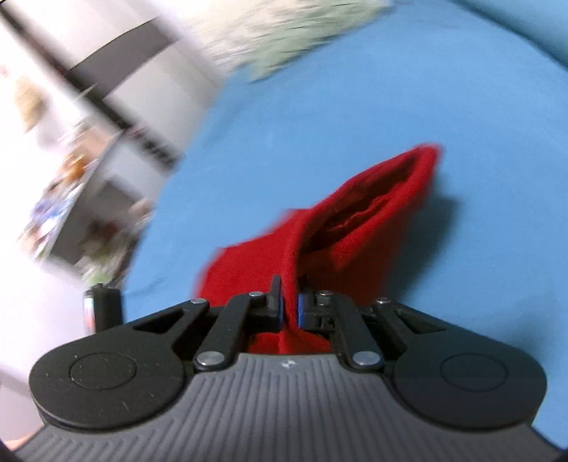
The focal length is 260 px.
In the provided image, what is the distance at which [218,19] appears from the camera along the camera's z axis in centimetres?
110.8

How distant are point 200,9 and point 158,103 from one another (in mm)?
629

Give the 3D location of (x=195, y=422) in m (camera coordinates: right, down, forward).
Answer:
(-0.017, 0.037, 0.038)

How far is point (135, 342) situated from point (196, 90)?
5.654 ft

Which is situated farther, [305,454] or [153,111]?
[153,111]

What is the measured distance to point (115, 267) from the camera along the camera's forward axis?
104.6 centimetres

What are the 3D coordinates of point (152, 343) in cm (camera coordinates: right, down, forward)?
(-3.7, 3.1, 6.0)

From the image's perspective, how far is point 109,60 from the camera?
0.98 metres

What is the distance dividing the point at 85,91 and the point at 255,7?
0.96 meters

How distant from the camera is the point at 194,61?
1.44m

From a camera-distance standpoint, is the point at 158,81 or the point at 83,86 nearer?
the point at 83,86

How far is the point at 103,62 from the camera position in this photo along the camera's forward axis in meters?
0.95

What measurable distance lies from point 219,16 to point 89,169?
1.06 meters

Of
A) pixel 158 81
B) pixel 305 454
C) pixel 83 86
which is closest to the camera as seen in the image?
pixel 305 454

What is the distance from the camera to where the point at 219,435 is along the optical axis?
0.04m

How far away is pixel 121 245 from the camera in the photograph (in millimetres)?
1105

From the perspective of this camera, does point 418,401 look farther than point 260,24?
No

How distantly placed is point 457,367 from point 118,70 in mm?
1604

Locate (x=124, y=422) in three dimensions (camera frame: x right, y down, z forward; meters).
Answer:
(-0.031, 0.037, 0.033)

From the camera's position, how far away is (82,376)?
40 mm

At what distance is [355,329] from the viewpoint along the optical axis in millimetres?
72

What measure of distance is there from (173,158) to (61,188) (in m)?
0.62

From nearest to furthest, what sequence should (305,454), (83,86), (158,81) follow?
(305,454), (83,86), (158,81)
